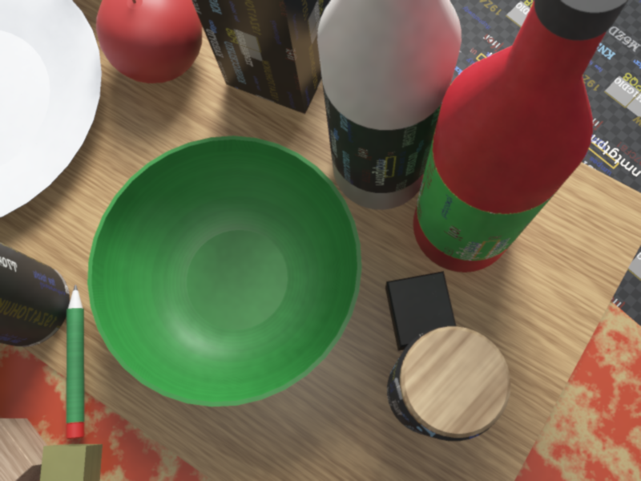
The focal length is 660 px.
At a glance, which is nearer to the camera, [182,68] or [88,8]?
[182,68]

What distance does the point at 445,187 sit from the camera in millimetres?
368

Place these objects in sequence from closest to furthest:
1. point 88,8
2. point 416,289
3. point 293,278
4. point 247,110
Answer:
point 416,289
point 293,278
point 247,110
point 88,8

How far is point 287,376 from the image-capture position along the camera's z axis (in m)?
0.451

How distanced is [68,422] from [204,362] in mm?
108

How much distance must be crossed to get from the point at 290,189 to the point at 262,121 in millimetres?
78

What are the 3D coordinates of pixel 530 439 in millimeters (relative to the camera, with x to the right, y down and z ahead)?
(149, 141, 470)

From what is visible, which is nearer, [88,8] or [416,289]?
[416,289]

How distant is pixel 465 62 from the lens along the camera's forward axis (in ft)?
4.117

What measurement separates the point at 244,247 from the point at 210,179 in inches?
2.31

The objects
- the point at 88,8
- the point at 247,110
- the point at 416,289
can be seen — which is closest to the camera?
the point at 416,289

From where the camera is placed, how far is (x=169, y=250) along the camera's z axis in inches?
20.20

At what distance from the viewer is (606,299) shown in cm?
49.2

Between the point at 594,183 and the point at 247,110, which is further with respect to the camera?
the point at 247,110

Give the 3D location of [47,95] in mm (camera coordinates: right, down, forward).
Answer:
(-231, -122, 560)

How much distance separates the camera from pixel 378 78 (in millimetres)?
331

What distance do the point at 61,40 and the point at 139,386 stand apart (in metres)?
0.300

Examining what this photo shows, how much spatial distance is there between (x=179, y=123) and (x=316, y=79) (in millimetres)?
119

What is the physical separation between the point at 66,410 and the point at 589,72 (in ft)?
3.620

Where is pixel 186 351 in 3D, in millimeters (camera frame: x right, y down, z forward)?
(-99, 82, 486)

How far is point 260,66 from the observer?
49.6 centimetres

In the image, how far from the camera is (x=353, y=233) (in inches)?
18.05

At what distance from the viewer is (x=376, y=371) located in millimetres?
488
